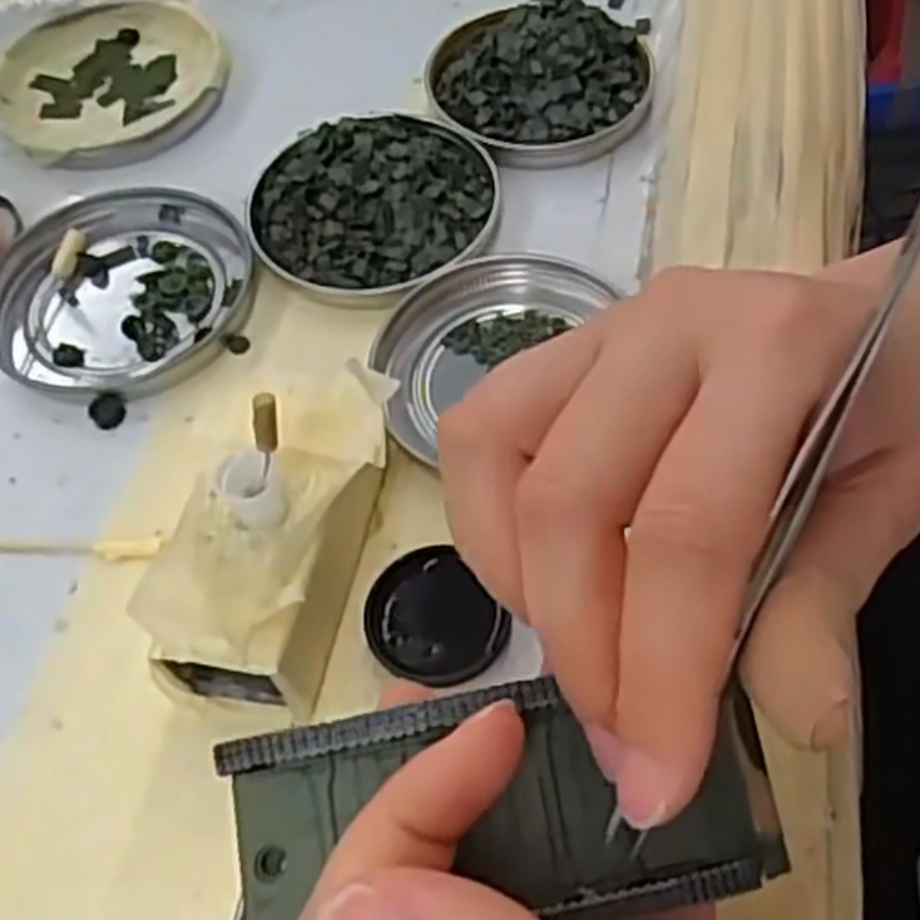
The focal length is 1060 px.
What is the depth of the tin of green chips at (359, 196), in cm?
34.1
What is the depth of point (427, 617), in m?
0.27
